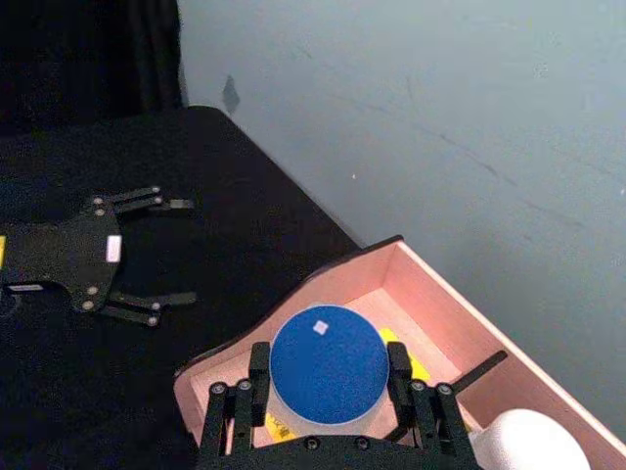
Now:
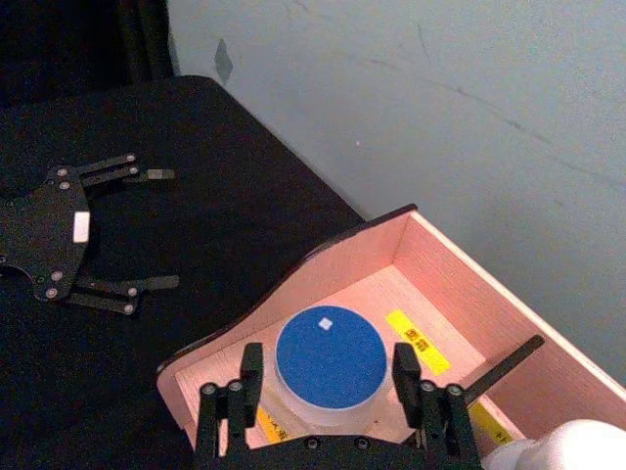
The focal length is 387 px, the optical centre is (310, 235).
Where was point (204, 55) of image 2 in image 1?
[213, 88]
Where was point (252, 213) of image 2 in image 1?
[255, 237]
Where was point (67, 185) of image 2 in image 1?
[102, 212]
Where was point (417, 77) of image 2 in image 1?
[406, 123]
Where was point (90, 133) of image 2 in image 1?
[106, 159]
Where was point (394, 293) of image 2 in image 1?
[383, 312]
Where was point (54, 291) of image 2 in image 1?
[90, 303]
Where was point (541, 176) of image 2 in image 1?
[511, 213]
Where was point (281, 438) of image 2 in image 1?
[282, 437]
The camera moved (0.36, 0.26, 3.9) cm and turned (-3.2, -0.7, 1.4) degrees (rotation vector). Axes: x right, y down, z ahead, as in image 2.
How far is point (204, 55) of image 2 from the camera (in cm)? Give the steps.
Match in image 1: (213, 88)
Lens distortion: small
Corrected for the turn = (213, 88) rotated by (3.2, 0.7, -1.4) degrees = (212, 66)
Shift in y = 66 - 55 = 11 px
Pixels from centre = 66 - 235 = -169 px
Depth = (focal length × move down - pixels from centre × move ahead) / shift = (387 × 0.26 - (-169) × 3.9) / 11 = (100.62 - (-659.1)) / 11 = 759.72 / 11 = 69.1 cm
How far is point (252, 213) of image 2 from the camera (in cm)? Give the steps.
Match in image 1: (255, 237)
Lens distortion: small
Corrected for the turn = (255, 237) rotated by (3.2, 0.7, -1.4) degrees = (260, 217)
Shift in x = 260 - 252 = 8 px, too small to triangulate
Estimated depth ≈ 45.1 cm
